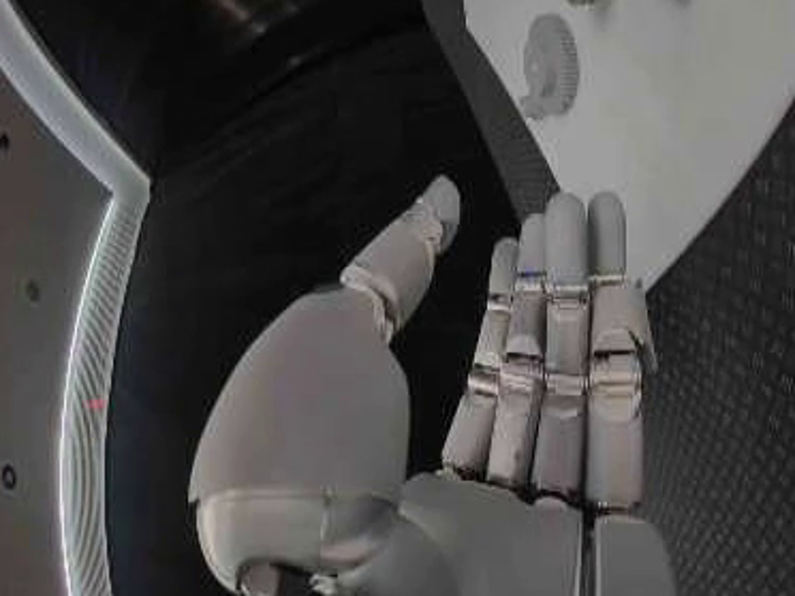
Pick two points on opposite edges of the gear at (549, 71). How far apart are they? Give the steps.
Physical size ~ 6.2 cm
Edges: (545, 115), (556, 13)
Apparent size = sqrt((556 - 545)**2 + (115 - 13)**2) = 103 px
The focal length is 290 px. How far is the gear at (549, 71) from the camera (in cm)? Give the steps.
Distance = focal length * physical size / apparent size = 290 * 6.2 / 103 = 17.5 cm
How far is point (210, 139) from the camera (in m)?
1.11
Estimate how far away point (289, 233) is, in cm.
89.1
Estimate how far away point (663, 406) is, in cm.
15.9
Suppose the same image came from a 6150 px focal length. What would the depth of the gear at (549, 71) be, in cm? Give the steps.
Distance = focal length * physical size / apparent size = 6150 * 6.2 / 103 = 370.2 cm
